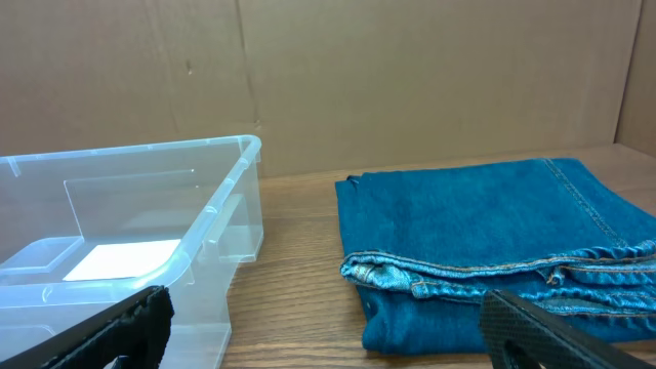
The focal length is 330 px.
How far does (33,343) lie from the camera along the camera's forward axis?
0.214 metres

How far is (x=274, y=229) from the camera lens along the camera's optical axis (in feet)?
1.574

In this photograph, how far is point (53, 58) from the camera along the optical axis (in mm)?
539

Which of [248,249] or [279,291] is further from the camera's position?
[248,249]

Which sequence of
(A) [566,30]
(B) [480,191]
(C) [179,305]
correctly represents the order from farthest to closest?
(A) [566,30]
(B) [480,191]
(C) [179,305]

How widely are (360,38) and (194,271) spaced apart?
0.468m

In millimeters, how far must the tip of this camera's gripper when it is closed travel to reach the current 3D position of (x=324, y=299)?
265

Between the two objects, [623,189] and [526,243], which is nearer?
[526,243]

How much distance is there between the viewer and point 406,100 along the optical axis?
0.600 meters

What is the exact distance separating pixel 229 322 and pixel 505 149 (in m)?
0.587

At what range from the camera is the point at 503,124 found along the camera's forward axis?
62.5 cm

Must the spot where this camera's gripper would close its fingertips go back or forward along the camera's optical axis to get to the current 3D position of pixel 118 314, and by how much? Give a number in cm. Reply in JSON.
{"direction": "back", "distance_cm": 2.2}

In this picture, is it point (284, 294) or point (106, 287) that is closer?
point (106, 287)

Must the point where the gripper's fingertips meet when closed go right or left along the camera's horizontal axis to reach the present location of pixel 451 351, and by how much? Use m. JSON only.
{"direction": "right", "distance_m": 0.103}

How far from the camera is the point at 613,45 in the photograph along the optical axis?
22.69 inches

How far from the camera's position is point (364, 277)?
0.284 metres

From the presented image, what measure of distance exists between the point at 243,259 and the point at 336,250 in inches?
4.61

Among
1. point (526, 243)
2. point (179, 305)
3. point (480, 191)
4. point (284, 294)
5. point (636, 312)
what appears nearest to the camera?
point (179, 305)

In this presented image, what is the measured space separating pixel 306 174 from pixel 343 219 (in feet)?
0.905

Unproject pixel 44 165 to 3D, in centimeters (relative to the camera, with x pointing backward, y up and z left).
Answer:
(-45.2, 2.4, 38.5)

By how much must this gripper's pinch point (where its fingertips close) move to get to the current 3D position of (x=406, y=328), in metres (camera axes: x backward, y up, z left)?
(-0.169, -0.081, -0.065)

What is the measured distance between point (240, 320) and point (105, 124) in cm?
46.7

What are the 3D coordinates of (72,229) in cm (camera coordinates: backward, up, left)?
(-49.1, -6.9, 37.7)

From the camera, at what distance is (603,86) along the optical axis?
602 millimetres

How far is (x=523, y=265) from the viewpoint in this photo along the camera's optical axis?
27.5 cm

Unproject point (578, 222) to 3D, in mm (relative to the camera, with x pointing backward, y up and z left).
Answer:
(-328, -40, -252)

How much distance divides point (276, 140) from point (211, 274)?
0.380 meters
